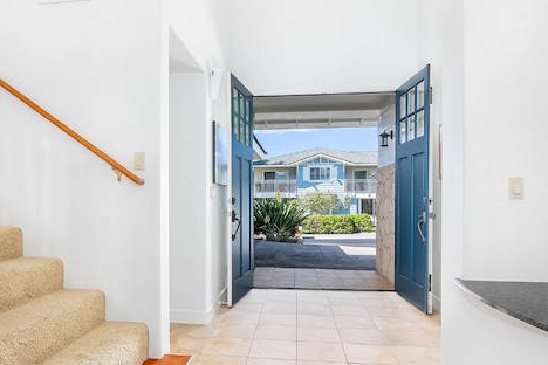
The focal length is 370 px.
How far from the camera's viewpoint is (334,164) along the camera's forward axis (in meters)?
17.0

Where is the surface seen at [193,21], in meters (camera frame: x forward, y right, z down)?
(2.95, -0.63, -1.25)

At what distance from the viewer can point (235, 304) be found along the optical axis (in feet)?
12.5

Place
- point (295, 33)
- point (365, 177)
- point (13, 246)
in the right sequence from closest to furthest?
1. point (13, 246)
2. point (295, 33)
3. point (365, 177)

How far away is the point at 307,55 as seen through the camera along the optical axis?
460 centimetres

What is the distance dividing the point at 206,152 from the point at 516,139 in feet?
7.36

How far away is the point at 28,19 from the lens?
2.30 meters

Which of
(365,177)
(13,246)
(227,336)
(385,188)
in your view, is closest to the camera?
(13,246)

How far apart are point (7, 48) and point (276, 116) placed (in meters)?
5.16

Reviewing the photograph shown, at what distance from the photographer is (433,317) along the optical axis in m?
3.60

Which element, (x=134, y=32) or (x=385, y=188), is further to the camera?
(x=385, y=188)

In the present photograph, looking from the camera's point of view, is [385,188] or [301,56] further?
[385,188]

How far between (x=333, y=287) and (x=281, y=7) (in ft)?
11.4

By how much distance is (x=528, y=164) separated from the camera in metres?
1.92

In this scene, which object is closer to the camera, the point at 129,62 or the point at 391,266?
the point at 129,62

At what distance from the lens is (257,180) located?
55.5ft

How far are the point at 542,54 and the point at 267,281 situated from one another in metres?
3.86

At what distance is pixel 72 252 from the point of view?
7.32 feet

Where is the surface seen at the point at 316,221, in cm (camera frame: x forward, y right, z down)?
(1323, 147, 140)

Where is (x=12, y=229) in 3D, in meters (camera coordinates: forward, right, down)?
(2.14, -1.58, 0.29)

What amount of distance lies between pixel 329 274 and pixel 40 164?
429 cm

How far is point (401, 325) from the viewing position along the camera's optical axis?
334 centimetres

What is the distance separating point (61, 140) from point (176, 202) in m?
1.23
